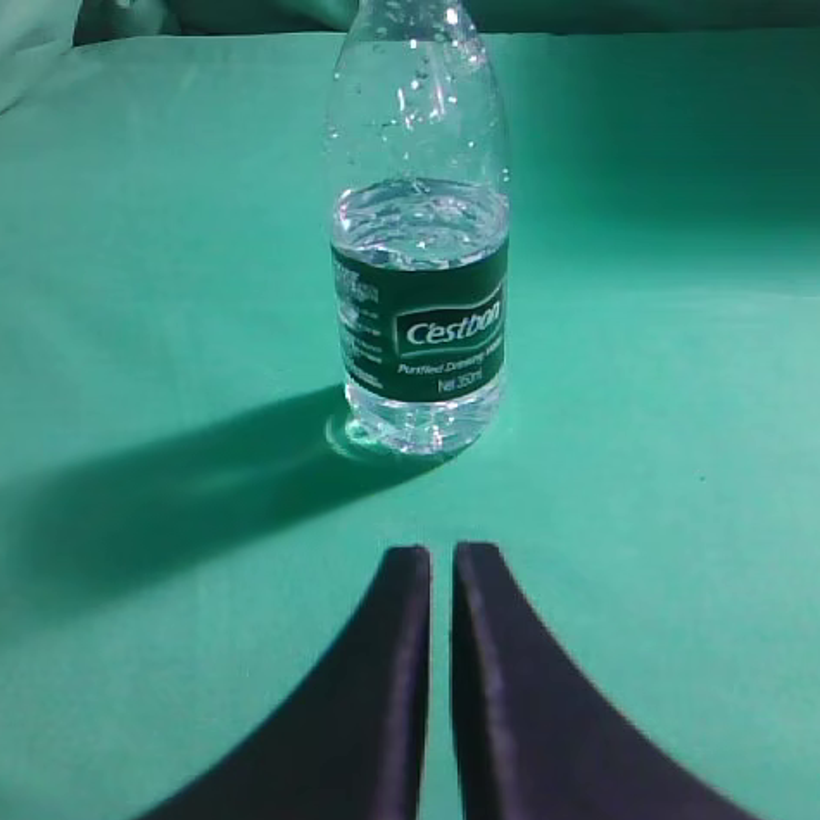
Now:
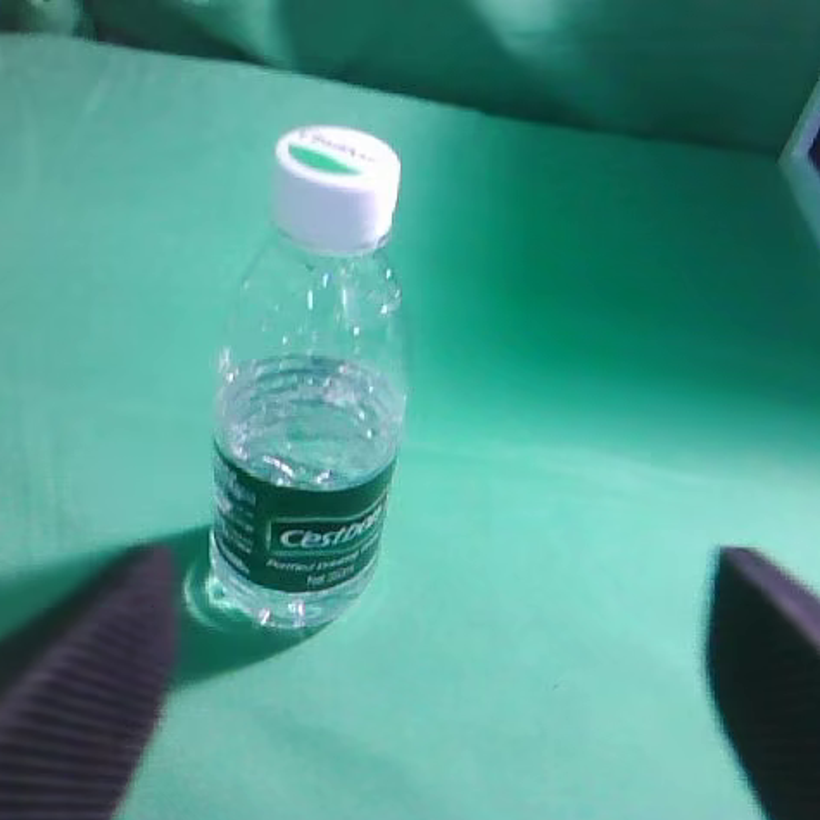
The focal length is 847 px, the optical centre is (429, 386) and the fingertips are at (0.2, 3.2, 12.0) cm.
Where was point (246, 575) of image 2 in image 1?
[380, 392]
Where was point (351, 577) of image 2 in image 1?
[479, 386]
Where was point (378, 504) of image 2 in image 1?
[497, 297]
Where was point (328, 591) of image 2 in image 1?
[460, 404]
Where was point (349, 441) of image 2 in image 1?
[459, 225]
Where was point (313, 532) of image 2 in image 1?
[437, 325]
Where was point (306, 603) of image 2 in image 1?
[441, 418]
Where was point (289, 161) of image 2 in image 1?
out of view
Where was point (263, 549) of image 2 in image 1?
[392, 354]
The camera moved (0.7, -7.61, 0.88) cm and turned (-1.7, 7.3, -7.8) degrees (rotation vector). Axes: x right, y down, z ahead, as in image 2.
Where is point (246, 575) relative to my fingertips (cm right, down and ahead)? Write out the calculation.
In image 1: (380, 392)
Lens distortion: small
Corrected for the turn = (380, 392) rotated by (1.7, -7.3, 7.8) degrees = (272, 353)
Shift in y = 353 - 575 = -222 px
Pixels from centre = 353 - 386 = -33 px
Depth = (focal length * move down - pixels from centre * move ahead) / shift = (847 * (-7.61) - (-33) * 0.88) / (-222) = (-6445.67 - (-29.04)) / (-222) = -6416.63 / (-222) = 28.9 cm
Right of the camera = (x - centre x) * depth / focal length = (246 - 429) * 28.9 / 847 = -6.2 cm
Down from the camera = (y - centre y) * depth / focal length = (575 - 386) * 28.9 / 847 = 6.4 cm
Offset = (right, down, depth) - fingertips = (-6.2, 6.4, 28.9) - (0.2, 3.2, 12.0) = (-6.4, 3.2, 16.9) cm
If I closed now, would that point be between the fingertips? no
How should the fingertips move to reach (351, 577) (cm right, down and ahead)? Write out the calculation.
In image 1: (479, 386)
Lens distortion: small
Corrected for the turn = (479, 386) rotated by (1.7, -7.3, 7.8) degrees = (373, 360)
Shift in y = 360 - 577 = -217 px
Pixels from centre = 360 - 386 = -26 px
Depth = (focal length * move down - pixels from centre * move ahead) / shift = (847 * (-7.61) - (-26) * 0.88) / (-217) = (-6445.67 - (-22.88)) / (-217) = -6422.79 / (-217) = 29.6 cm
Right of the camera = (x - centre x) * depth / focal length = (351 - 429) * 29.6 / 847 = -2.7 cm
Down from the camera = (y - centre y) * depth / focal length = (577 - 386) * 29.6 / 847 = 6.7 cm
Offset = (right, down, depth) - fingertips = (-2.7, 6.7, 29.6) - (0.2, 3.2, 12.0) = (-2.9, 3.5, 17.6) cm
If I closed now, would that point be between the fingertips? no
